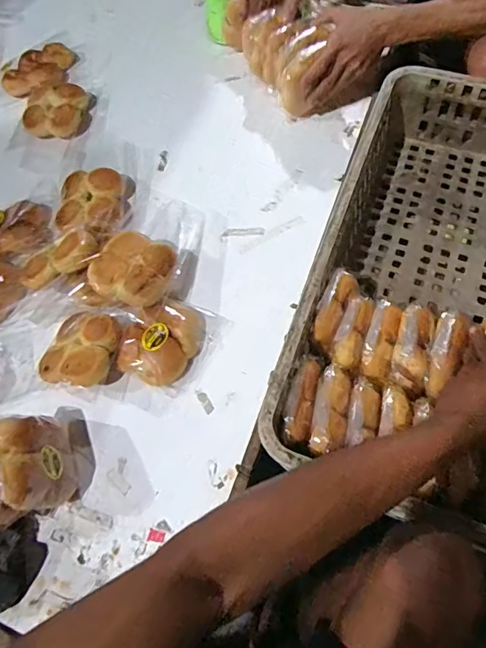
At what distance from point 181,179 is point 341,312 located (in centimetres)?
38.5

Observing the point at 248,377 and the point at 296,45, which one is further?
the point at 296,45

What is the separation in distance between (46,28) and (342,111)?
61.8cm

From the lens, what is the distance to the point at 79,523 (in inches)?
24.80

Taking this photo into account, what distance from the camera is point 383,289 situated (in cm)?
69.4

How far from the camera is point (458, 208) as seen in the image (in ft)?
2.35

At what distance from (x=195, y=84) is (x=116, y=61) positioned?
0.16 m

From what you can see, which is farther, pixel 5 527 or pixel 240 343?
pixel 240 343

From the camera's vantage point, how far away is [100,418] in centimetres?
66.2

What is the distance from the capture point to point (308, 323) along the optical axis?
1.865ft

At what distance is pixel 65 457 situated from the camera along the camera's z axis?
2.087 feet

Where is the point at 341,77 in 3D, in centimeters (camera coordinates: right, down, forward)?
(15.7, -39.5, 71.9)

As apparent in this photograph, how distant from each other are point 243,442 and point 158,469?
115mm

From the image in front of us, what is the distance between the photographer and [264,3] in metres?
0.76

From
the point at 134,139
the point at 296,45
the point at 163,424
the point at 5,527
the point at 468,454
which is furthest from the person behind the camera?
the point at 134,139

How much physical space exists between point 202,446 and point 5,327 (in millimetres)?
346

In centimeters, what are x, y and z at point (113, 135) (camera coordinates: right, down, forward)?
(-22.4, -32.8, 81.8)

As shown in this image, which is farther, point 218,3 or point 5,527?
point 218,3

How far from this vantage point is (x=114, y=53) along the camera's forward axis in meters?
0.91

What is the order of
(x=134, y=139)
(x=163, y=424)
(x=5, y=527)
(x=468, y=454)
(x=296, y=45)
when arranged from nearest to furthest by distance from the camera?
(x=468, y=454)
(x=5, y=527)
(x=163, y=424)
(x=296, y=45)
(x=134, y=139)

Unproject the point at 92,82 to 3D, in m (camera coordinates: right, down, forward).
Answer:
(-0.276, -0.445, 0.864)

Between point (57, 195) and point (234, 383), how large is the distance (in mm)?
429

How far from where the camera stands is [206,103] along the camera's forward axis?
851 mm
